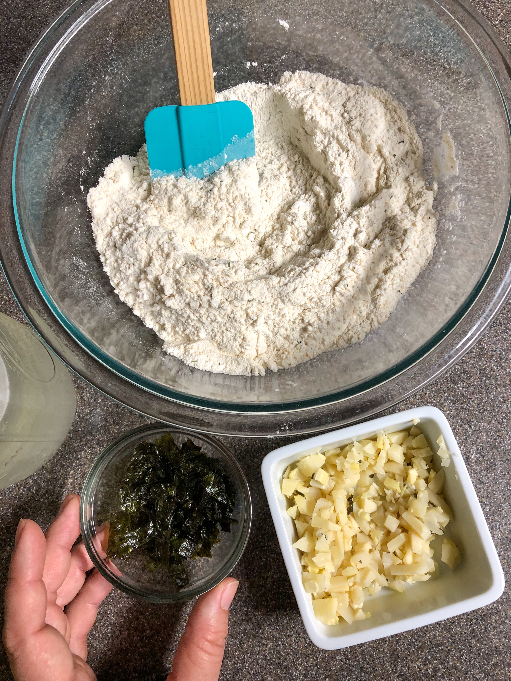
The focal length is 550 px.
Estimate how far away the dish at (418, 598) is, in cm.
30.2
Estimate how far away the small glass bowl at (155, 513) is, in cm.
30.2
